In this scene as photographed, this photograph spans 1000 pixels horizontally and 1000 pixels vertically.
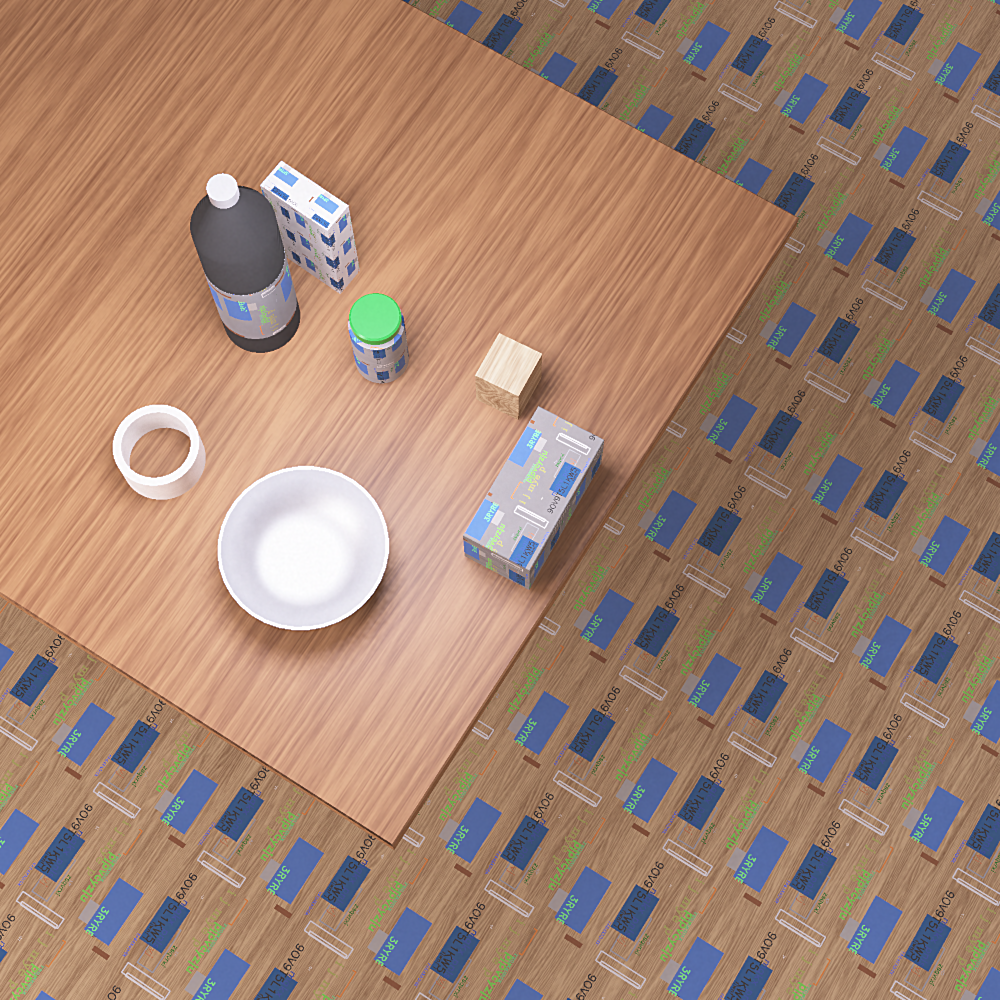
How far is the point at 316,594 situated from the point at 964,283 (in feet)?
4.35

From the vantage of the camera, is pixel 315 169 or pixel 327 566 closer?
pixel 327 566

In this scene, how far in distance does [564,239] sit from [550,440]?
286 mm

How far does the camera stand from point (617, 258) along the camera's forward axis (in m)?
2.16

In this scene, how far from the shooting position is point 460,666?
2013mm

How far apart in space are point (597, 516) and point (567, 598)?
0.69 m

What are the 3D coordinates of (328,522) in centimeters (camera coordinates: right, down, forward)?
(-18.7, 2.5, 205.9)

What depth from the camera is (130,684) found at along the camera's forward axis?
270.3cm

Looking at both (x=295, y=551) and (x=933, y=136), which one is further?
(x=933, y=136)

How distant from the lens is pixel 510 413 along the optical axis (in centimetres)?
209.6

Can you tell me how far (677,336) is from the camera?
2.13 meters

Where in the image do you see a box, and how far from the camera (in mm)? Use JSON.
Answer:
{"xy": [313, 227], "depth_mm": 2019}

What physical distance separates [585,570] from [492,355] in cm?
76.1

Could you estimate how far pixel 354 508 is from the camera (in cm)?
204.6

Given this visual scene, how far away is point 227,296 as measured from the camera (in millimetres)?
1992

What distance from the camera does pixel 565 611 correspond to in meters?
2.73

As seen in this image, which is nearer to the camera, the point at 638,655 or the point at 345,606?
the point at 345,606

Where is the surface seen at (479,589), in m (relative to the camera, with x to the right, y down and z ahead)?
(-0.022, 0.097, 2.040)
